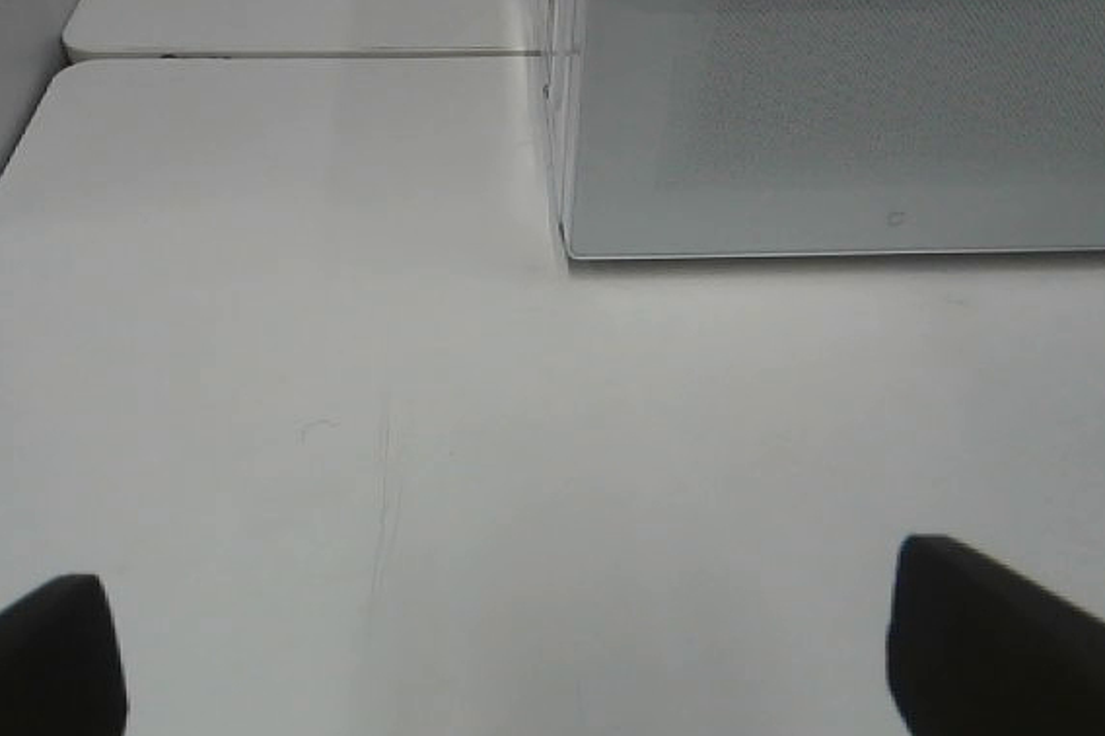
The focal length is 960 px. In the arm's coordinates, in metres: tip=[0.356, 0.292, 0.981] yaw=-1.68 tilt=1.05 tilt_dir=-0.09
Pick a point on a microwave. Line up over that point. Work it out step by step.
Microwave: at (742, 108)
Where the gripper would land: below the picture
Error right in the picture ≈ 0.111 m
Error up in the picture ≈ 0.342 m
Picture right, in the arm's axes = (cos(yaw), sin(yaw)) = (cos(-1.68), sin(-1.68)) = (-0.109, -0.994)
Picture up, in the arm's axes = (-sin(yaw), cos(yaw)) = (0.994, -0.109)
Move = error right × picture right + error up × picture up = 0.111 × (-0.109, -0.994) + 0.342 × (0.994, -0.109) = (0.328, -0.148) m
Target = tip + move = (0.356, 0.292) + (0.328, -0.148) = (0.684, 0.144) m
Distance to move = √(0.328² + (-0.148)²) = 0.360 m
Lined up before the move (within 0.02 m)? 0.360 ≥ 0.02, so no
